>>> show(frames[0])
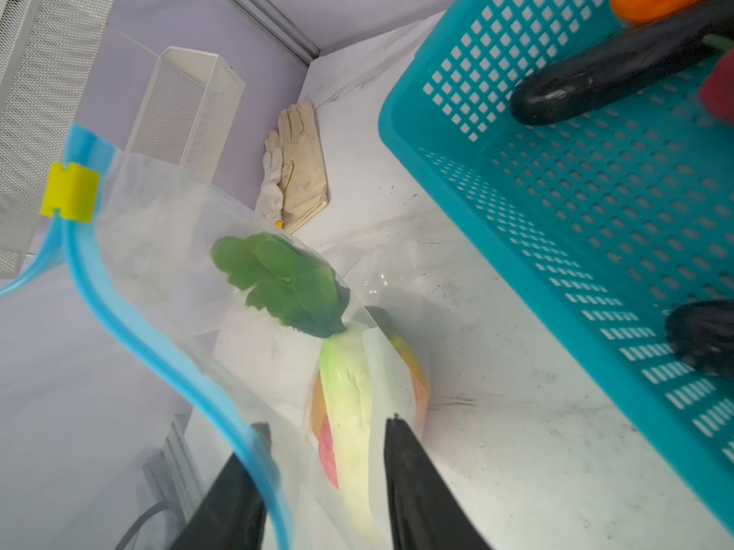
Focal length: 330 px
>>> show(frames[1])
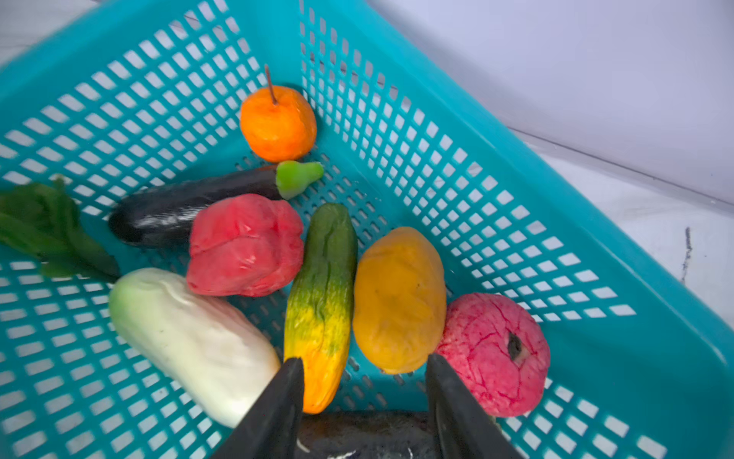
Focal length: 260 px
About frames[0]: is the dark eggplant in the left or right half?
right
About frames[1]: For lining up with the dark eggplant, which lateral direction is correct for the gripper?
left
